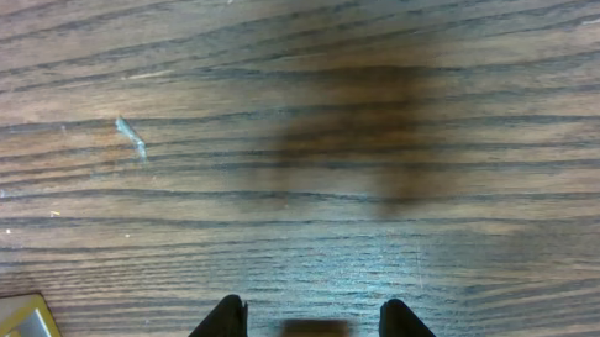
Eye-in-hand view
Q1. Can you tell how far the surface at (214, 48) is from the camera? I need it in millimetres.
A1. It's roughly 108 mm from the lens.

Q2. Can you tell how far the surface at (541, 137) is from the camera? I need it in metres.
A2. It's 0.103 m away.

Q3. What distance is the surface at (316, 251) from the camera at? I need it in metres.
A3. The camera is 0.122 m from the surface at (316, 251).

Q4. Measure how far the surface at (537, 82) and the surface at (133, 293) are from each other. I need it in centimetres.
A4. approx 13.8 cm

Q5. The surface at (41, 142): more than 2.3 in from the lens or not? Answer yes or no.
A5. Yes.

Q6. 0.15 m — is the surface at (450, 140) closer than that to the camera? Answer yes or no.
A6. Yes.

